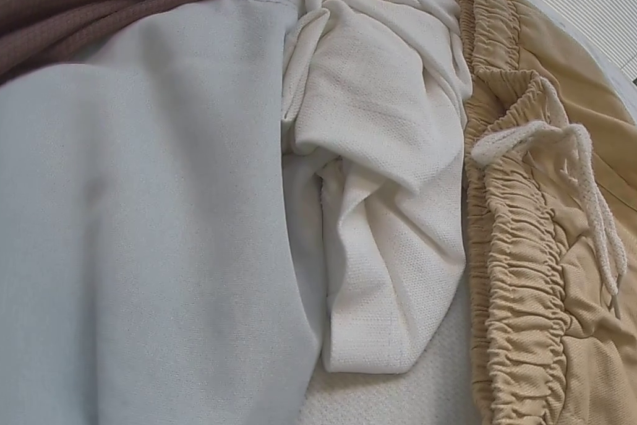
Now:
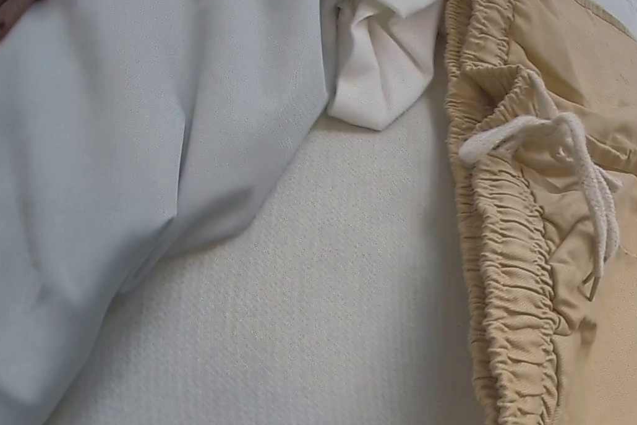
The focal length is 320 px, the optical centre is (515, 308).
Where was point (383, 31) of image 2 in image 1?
[389, 213]
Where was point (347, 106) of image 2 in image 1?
[352, 355]
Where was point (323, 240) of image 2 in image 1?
out of view
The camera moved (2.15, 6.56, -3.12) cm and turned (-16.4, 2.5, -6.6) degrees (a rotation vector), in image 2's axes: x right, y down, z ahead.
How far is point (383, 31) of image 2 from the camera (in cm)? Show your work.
Same point in image 1: (389, 213)
Lens distortion: too large to triangulate
Depth ≈ 10.8 cm
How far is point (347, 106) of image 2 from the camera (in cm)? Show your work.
Same point in image 1: (352, 355)
Lens distortion: too large to triangulate
Depth ≈ 10.5 cm
